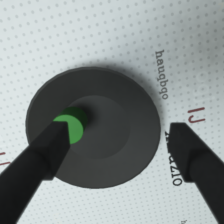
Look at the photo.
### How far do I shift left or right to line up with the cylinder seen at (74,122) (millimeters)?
My estimate is 51 mm left.

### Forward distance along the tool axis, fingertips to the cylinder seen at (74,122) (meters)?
Close to 0.078 m.

